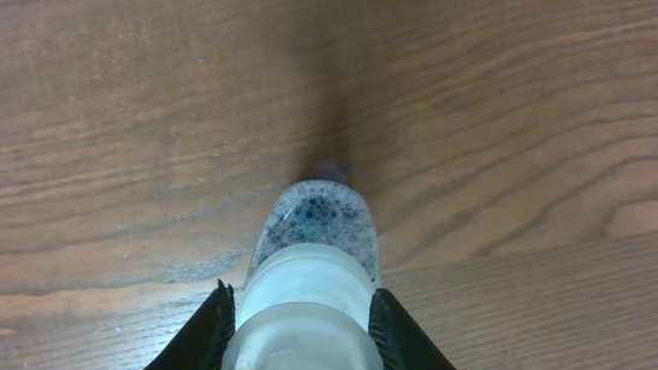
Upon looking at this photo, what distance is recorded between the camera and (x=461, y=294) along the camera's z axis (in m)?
0.243

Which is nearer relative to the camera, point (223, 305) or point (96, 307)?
point (223, 305)

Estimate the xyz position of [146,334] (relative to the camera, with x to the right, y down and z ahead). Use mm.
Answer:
(-111, 91, 233)

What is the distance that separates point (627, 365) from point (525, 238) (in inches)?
3.90

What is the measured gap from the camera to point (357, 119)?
23.5cm

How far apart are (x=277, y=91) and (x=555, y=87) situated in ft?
0.544

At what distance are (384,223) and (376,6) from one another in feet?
0.424

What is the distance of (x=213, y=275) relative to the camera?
23.4 centimetres

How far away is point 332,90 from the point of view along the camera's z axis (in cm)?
23.4

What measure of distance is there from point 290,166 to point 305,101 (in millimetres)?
40

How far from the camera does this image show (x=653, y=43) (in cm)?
24.3

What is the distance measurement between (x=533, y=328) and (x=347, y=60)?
196 mm

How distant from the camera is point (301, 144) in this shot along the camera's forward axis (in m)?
0.234

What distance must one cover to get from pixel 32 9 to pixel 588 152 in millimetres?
344

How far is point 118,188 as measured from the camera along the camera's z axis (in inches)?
9.00

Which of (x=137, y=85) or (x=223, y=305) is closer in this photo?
(x=223, y=305)

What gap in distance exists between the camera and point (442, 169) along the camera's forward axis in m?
0.239

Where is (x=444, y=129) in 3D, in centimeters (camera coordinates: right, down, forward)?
(6.8, -3.3, 23.8)

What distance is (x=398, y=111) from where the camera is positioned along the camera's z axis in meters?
0.236

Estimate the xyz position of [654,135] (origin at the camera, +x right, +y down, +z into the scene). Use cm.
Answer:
(19.4, -3.0, 24.5)

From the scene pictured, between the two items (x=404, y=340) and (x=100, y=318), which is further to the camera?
(x=100, y=318)
